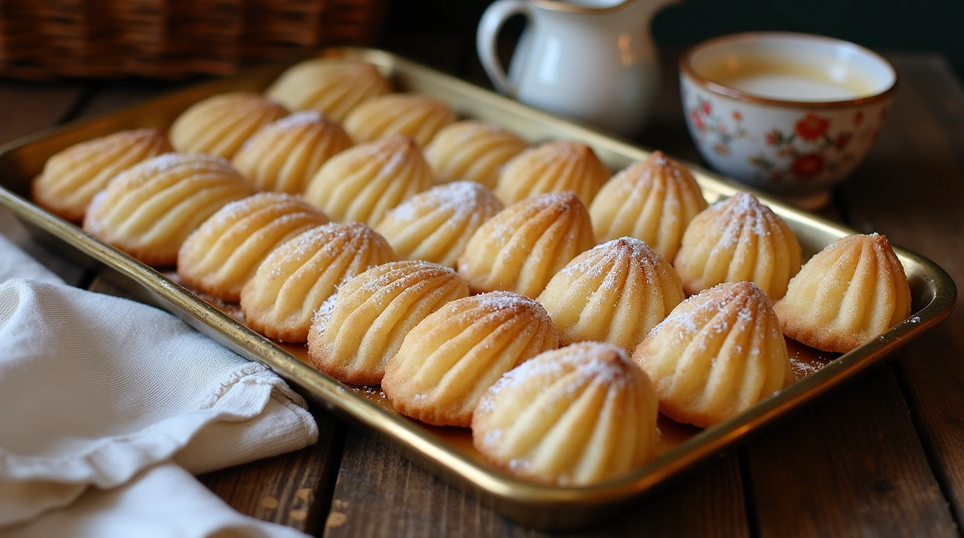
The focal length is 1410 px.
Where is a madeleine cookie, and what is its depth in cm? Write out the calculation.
Location: (569, 417)
Endpoints: (472, 429), (656, 406)
Size in the image = sqrt((656 - 472)^2 + (429 - 406)^2) = 185 px
Actual size: about 5.5 cm
Depth = focal length * actual size / size in the image = 1410 * 5.5 / 185 = 41.9 cm
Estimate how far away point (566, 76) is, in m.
0.664
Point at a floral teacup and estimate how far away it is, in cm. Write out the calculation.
Location: (786, 109)
Endpoints: (684, 99), (882, 118)
Size in the image = sqrt((882 - 684)^2 + (118 - 99)^2) = 199 px
Actual size: about 8.9 cm
Depth = focal length * actual size / size in the image = 1410 * 8.9 / 199 = 63.1 cm
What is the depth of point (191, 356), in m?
0.486
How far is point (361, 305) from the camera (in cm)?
48.6
